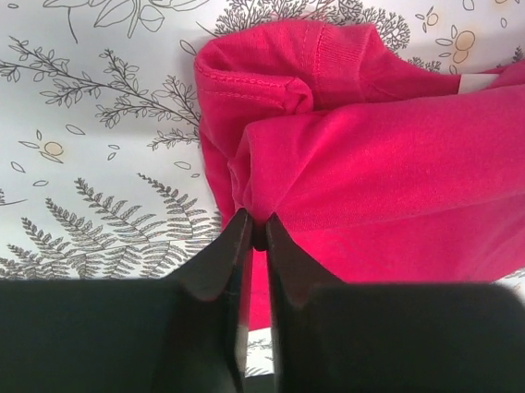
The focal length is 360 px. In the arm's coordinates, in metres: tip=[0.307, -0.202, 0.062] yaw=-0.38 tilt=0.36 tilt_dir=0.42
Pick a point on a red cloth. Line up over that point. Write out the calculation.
Red cloth: pixel (401, 178)
Where the gripper would land: (256, 218)
Offset right in the image ≈ 0.057 m
Offset up in the image ≈ 0.016 m
Image right, in the arm's axes = (cos(yaw), sin(yaw)) = (cos(-0.38), sin(-0.38)) = (0.929, -0.371)
Image up, in the arm's axes = (-sin(yaw), cos(yaw)) = (0.371, 0.929)
Move = offset right × image right + offset up × image up = 0.057 × (0.929, -0.371) + 0.016 × (0.371, 0.929) = (0.059, -0.006) m
Target = tip + move = (0.307, -0.202) + (0.059, -0.006) = (0.366, -0.208) m
Length of the move = √(0.059² + (-0.006)²) = 0.059 m
Lined up before the move (within 0.02 m)? 0.059 ≥ 0.02, so no
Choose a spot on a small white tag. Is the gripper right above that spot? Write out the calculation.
Small white tag: pixel (473, 81)
Where the gripper would land: (256, 218)
Offset right in the image ≈ 0.127 m
Offset up in the image ≈ 0.032 m
Image right, in the arm's axes = (cos(yaw), sin(yaw)) = (cos(-0.38), sin(-0.38)) = (0.929, -0.371)
Image up, in the arm's axes = (-sin(yaw), cos(yaw)) = (0.371, 0.929)
Move = offset right × image right + offset up × image up = 0.127 × (0.929, -0.371) + 0.032 × (0.371, 0.929) = (0.130, -0.017) m
Target = tip + move = (0.307, -0.202) + (0.130, -0.017) = (0.437, -0.219) m
Length of the move = √(0.130² + (-0.017)²) = 0.131 m
Lined up (within 0.02 m)? 0.131 ≥ 0.02, so no
